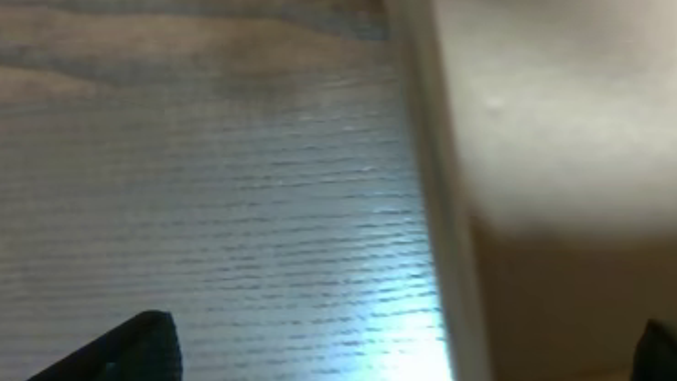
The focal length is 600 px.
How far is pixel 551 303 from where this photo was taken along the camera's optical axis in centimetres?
18.5

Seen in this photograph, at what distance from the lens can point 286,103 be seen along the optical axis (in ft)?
0.57

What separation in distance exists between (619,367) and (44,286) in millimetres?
182

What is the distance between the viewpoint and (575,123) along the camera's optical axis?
169mm

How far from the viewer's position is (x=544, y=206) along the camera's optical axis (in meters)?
0.18

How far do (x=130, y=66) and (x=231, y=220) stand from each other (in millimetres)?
53

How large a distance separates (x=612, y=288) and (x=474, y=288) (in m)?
0.04

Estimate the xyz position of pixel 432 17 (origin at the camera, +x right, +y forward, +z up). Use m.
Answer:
(0.027, 0.163, 0.049)

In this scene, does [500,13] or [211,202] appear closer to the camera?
[500,13]

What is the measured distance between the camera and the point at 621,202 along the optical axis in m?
0.17

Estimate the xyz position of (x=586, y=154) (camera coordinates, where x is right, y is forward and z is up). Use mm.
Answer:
(74, 171, 11)

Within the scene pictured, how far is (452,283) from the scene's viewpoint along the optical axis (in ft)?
0.61

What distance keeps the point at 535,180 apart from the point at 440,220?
31 millimetres

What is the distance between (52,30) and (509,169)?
0.14 meters

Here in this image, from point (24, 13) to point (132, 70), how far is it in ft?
0.11

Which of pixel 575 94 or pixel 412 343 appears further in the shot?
pixel 412 343

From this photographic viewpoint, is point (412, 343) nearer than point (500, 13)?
No

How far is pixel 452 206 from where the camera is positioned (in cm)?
17.8

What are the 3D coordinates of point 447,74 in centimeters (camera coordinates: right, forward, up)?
(3.2, 16.7, 3.4)

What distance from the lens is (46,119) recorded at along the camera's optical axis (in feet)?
0.59

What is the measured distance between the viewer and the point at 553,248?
180 mm
